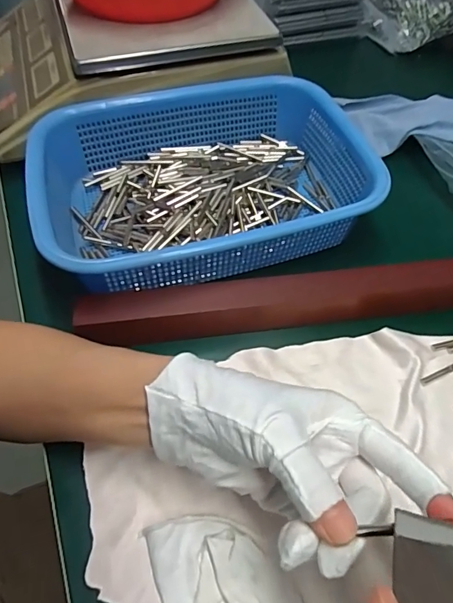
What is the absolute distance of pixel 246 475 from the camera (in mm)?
233

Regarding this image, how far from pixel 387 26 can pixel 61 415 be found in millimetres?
667

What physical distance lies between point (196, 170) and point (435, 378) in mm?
285

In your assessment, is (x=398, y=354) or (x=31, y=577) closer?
(x=398, y=354)

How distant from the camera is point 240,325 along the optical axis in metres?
0.345

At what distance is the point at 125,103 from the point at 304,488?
36.6 centimetres

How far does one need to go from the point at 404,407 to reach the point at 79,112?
370 millimetres

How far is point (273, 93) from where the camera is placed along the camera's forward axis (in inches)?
17.16

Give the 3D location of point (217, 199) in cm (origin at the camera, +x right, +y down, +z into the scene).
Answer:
(-0.8, -10.0, 41.5)

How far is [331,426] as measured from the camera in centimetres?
22.6

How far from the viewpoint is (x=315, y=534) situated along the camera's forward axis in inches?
7.74

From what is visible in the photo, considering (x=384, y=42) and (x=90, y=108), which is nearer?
(x=90, y=108)

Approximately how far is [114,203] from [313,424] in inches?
11.39

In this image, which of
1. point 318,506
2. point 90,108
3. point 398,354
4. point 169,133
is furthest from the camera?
point 169,133

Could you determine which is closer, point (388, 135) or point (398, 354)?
point (398, 354)

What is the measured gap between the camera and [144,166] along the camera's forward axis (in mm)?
439

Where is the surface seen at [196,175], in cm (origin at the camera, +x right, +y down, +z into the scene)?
(-2.9, -12.7, 42.7)

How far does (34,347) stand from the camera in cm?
28.7

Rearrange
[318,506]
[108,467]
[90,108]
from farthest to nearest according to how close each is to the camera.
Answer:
1. [90,108]
2. [108,467]
3. [318,506]

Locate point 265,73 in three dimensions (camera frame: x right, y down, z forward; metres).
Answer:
(0.041, -0.240, 0.436)

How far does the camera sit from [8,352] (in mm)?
286

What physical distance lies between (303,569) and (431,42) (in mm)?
662

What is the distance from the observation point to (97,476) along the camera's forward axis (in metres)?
0.295
